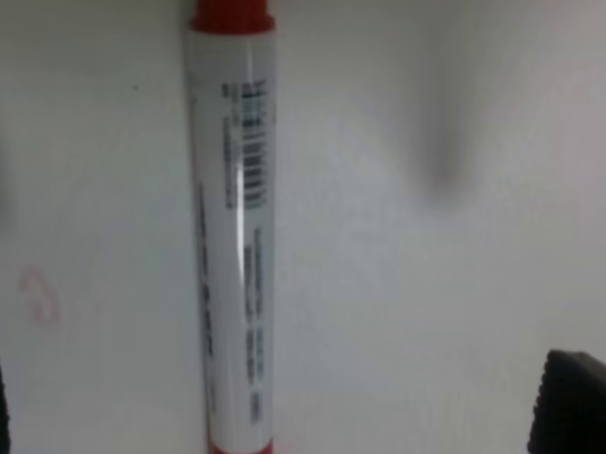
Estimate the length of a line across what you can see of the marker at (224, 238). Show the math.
Physical size: about 1.6 cm
Endpoints: (195, 239), (273, 237)
Size in pixels = sqrt((273 - 195)^2 + (239 - 237)^2) = 78 px
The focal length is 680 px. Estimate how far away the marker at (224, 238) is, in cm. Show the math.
Distance from the camera = focal length * physical size / size in pixels = 680 * 1.6 / 78 = 13.9 cm
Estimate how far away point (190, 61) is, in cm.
12.3
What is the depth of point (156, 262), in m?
0.146
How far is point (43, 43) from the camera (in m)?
0.125
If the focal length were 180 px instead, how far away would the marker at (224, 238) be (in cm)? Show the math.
Distance from the camera = focal length * physical size / size in pixels = 180 * 1.6 / 78 = 3.7 cm
